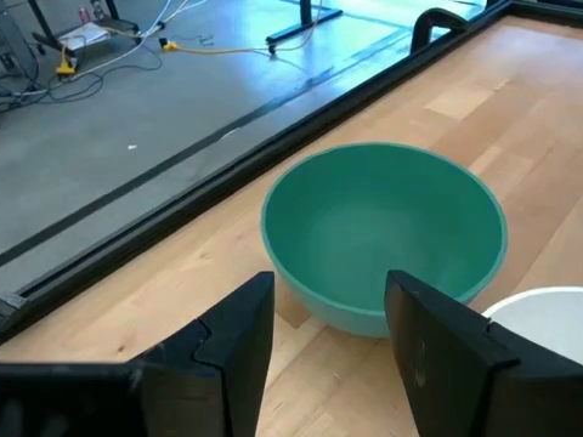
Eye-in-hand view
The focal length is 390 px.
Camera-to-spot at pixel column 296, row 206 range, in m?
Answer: 0.29 m.
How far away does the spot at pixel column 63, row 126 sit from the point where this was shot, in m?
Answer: 2.36 m.
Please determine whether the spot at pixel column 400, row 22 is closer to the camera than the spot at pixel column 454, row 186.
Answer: Nope.
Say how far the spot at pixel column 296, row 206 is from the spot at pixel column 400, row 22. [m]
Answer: 3.29 m.
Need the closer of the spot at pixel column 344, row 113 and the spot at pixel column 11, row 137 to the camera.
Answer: The spot at pixel column 344, row 113.
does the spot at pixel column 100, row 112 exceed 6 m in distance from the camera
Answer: Nope.
